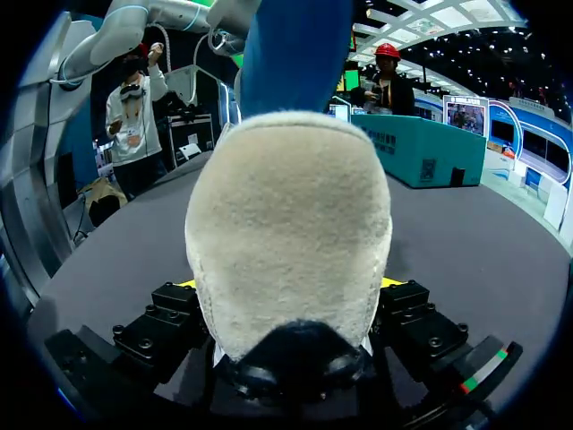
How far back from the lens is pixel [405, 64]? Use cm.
roughly 427.1 cm

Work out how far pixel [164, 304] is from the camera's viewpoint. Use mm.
roughly 63 mm

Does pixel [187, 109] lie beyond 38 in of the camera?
yep

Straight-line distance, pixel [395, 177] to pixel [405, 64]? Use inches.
roughly 284.0 in

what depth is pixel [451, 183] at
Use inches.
roughly 12.5 in

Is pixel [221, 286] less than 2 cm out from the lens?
nope

